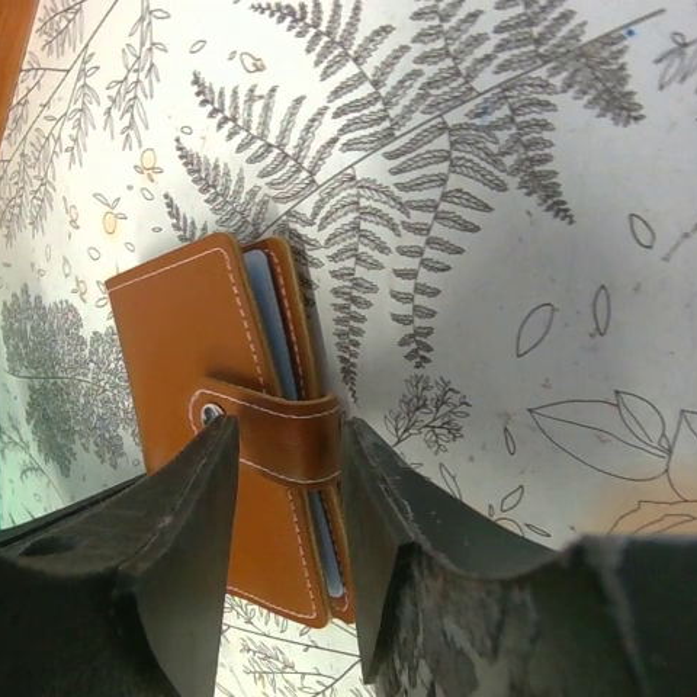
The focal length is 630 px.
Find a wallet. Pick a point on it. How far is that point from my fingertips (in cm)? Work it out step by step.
Where the fingertips would meet: pixel (288, 433), depth ~ 14.9 cm
Wallet: pixel (206, 305), depth ~ 16.4 cm
Ahead = object depth - fingertip depth = 16.4 - 14.9 = 1.5 cm
Right of the fingertips ~ -2.1 cm
Down from the fingertips ~ -3.1 cm
Straight-line distance = sqrt(ahead**2 + right**2 + down**2) = sqrt(1.5**2 + (-2.1)**2 + (-3.1)**2) = 4.0 cm
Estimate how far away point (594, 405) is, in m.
0.118
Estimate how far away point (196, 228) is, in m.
0.191
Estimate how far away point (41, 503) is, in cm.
32.5
